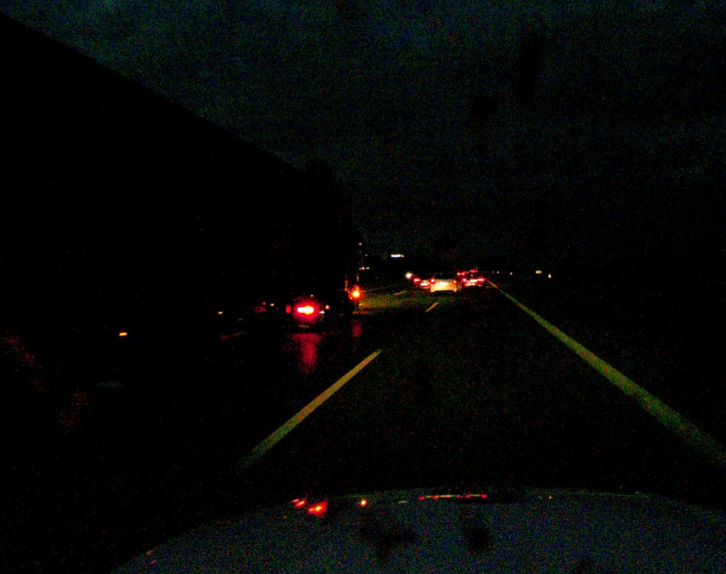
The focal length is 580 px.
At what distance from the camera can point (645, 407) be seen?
5.80m

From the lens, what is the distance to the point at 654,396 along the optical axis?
6223 millimetres

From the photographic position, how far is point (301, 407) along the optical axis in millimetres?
6746

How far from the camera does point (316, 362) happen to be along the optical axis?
1014 cm

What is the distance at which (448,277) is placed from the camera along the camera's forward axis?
34655 mm

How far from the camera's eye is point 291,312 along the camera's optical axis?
14.6 metres

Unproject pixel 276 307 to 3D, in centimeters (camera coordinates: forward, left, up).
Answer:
(1459, 190, -47)

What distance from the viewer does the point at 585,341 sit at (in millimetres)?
11336

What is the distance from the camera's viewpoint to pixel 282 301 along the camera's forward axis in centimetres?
1486

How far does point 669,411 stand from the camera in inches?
223
